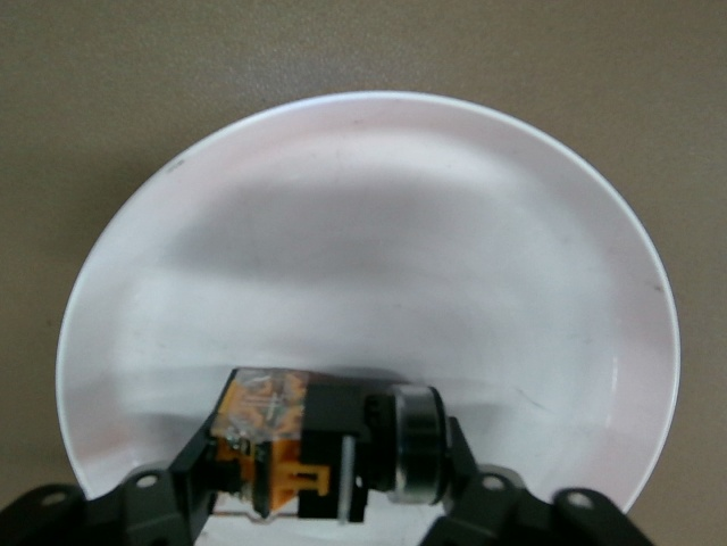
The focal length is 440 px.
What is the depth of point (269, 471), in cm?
11.4
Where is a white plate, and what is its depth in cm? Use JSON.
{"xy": [410, 236], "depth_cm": 13.3}
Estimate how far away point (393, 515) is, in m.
0.163
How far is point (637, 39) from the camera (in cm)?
12.6
